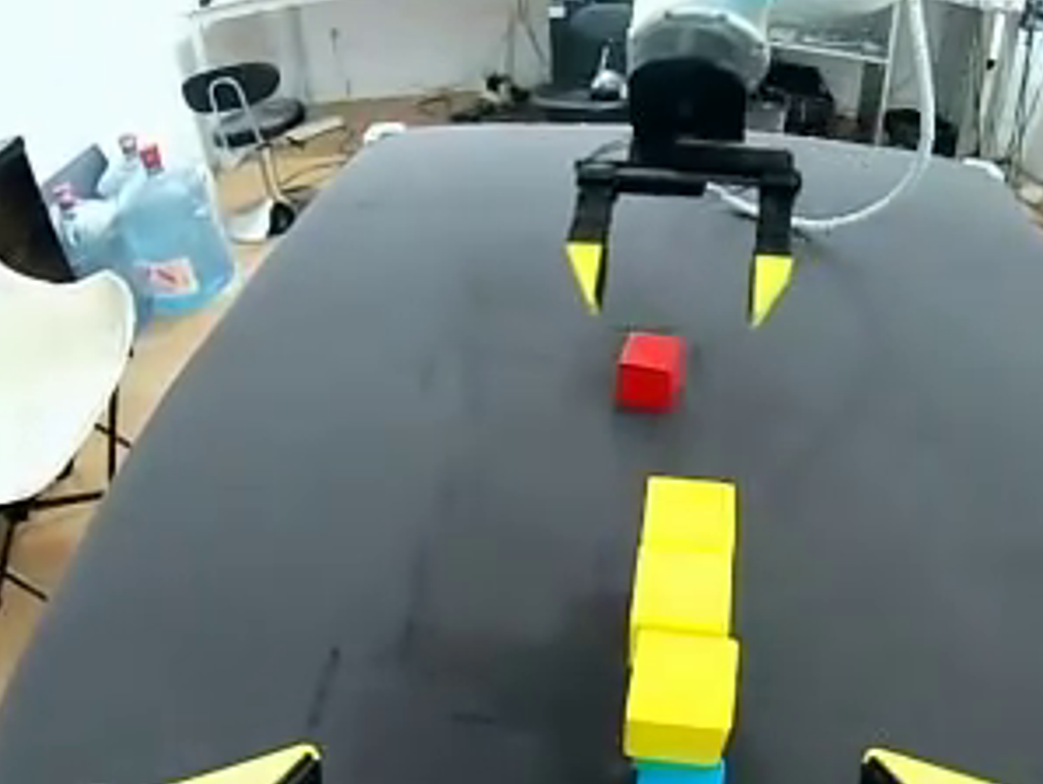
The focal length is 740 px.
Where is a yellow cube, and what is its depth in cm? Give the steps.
Location: (680, 701)
Endpoints: (674, 760), (688, 635)
Span in pixels = √((688 - 674)² + (760 - 635)²) = 126 px
Physical span ≈ 3.8 cm
Distance from the camera = focal length × physical span / span in pixels = 740 × 3.8 / 126 = 22.3 cm
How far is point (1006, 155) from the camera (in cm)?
218.2
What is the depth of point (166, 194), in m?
1.644
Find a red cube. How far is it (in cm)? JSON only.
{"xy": [649, 369], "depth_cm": 39.5}
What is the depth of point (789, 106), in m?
2.336
